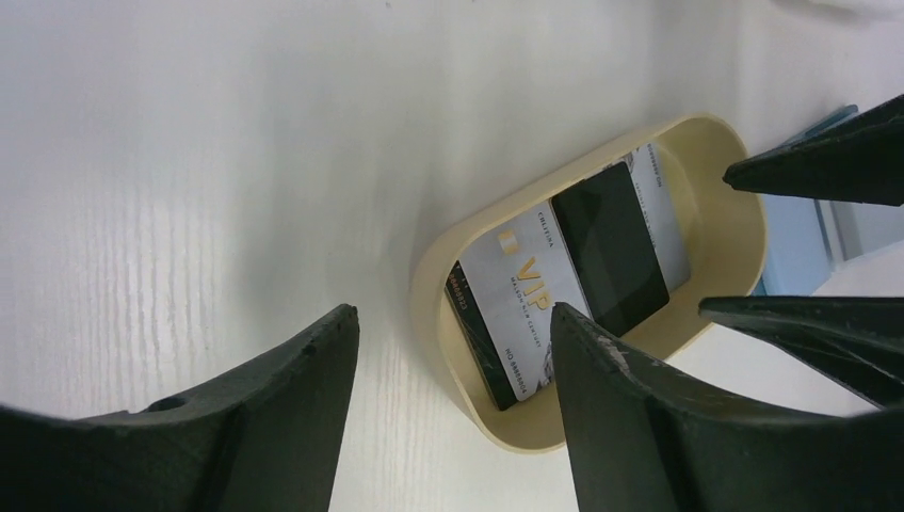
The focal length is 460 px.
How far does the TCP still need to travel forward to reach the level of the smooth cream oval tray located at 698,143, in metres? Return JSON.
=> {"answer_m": 0.123}
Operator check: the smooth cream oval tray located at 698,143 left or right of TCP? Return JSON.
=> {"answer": "right"}
